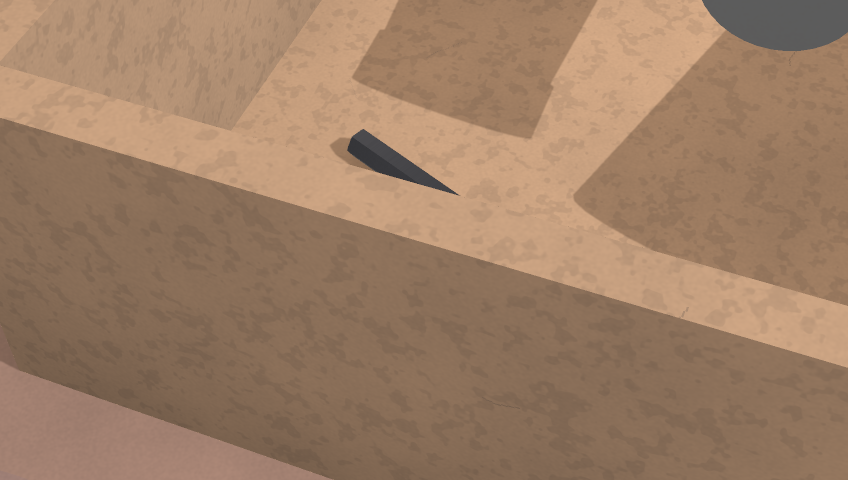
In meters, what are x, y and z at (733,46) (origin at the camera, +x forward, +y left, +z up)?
(0.322, -0.074, 0.046)

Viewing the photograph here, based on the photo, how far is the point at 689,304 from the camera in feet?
0.591

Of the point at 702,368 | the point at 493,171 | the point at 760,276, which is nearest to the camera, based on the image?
the point at 702,368

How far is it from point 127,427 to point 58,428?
1.3 cm

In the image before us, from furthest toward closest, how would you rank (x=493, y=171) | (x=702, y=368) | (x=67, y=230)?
(x=493, y=171)
(x=67, y=230)
(x=702, y=368)

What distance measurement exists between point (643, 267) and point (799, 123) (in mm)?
136

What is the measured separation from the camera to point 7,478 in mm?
250

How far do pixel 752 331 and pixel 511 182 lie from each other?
0.399 feet

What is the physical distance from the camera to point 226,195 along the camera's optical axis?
0.647 feet

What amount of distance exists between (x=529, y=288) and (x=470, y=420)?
38mm

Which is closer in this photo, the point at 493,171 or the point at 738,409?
the point at 738,409

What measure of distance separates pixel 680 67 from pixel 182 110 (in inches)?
4.64

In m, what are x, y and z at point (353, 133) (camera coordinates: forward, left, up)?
(0.304, 0.016, 0.024)

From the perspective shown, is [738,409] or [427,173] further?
[427,173]

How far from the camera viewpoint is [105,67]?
9.63 inches

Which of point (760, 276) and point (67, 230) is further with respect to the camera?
point (760, 276)

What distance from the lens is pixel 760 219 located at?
0.286 metres

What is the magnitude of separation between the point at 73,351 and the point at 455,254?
0.097 meters

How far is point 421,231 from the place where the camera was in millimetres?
189

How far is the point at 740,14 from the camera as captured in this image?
24.4cm

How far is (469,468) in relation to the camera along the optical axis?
22.8 centimetres

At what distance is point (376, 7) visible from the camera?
333 mm

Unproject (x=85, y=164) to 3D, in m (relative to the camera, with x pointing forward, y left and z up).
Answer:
(0.205, 0.052, 0.012)
